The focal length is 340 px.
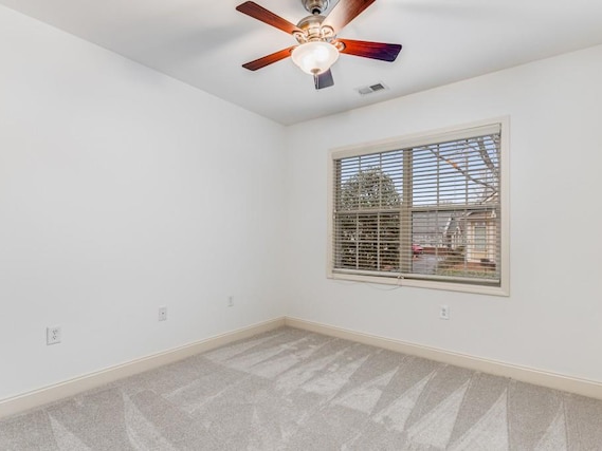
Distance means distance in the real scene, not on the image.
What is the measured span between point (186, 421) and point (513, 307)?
8.53ft

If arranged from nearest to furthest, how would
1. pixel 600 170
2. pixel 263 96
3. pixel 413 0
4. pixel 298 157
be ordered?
pixel 413 0 → pixel 600 170 → pixel 263 96 → pixel 298 157

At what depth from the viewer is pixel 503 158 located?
9.32 feet

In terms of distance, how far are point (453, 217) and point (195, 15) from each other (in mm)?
2653

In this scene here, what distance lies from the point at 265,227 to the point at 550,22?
3.09m

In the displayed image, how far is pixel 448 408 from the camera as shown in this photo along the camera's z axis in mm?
2280

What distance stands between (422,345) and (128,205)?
115 inches

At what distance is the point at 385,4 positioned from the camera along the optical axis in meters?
2.09

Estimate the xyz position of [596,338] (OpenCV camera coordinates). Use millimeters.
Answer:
(2147, 824, 2477)

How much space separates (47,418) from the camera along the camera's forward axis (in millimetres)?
2117

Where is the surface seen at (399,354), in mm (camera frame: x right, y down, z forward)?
(950, 1247, 3291)

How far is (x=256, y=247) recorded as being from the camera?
3.98 m

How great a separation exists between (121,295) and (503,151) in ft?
11.0

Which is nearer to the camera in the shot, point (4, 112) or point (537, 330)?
point (4, 112)

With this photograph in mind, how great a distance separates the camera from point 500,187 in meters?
2.86

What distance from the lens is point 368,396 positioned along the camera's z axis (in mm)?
2431

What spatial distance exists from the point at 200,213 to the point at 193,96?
1137mm

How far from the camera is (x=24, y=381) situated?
2239 millimetres

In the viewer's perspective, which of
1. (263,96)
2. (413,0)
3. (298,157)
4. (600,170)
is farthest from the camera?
(298,157)

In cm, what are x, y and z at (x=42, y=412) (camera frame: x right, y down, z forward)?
(-166, 120, 219)

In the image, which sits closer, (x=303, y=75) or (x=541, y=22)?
(x=541, y=22)

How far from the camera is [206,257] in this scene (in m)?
3.42

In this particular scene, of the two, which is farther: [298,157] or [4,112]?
[298,157]
